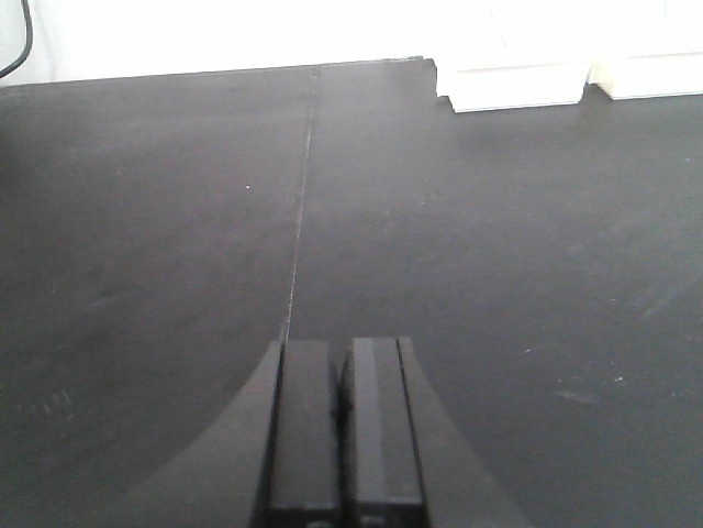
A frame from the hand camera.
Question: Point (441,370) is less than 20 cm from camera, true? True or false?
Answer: false

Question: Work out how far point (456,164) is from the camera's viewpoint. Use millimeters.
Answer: The estimated depth of point (456,164) from the camera is 483 mm.

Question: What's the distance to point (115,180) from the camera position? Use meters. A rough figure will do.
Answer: Point (115,180) has a depth from the camera of 0.51 m.

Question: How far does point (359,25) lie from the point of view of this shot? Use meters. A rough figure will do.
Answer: The estimated depth of point (359,25) from the camera is 0.73 m.

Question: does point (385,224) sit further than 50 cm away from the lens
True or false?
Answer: false

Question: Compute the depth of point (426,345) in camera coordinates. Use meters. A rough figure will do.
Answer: Seen from the camera, point (426,345) lies at a depth of 0.31 m.

